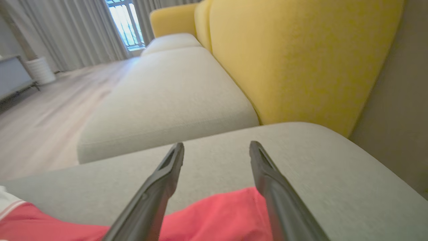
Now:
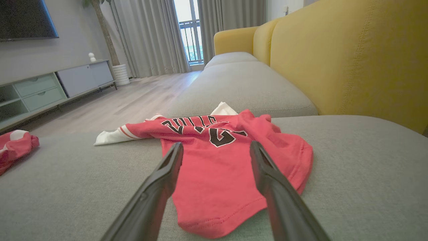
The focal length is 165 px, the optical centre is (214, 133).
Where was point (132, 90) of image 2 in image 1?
[59, 89]
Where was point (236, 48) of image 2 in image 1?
[177, 29]
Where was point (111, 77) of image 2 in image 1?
[27, 76]
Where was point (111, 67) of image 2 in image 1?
[25, 64]
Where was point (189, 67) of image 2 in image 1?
[128, 52]
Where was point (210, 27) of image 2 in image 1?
[144, 3]
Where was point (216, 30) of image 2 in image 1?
[153, 6]
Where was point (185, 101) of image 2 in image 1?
[101, 119]
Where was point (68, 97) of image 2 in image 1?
out of view
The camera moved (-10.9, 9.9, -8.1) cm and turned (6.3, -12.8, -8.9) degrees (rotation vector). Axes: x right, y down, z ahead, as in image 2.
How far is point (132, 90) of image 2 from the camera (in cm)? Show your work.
Match in image 1: (59, 89)
Lens distortion: too large to triangulate
Estimated depth ~ 264.3 cm
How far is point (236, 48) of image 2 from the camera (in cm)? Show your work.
Match in image 1: (177, 29)
Lens distortion: small
With the camera's turn undone = (177, 29) rotated by (-6.3, 12.8, 8.9) degrees = (229, 53)
Disparity in x = 229 - 236 = -7 px, too small to triangulate
Estimated depth ~ 248.6 cm
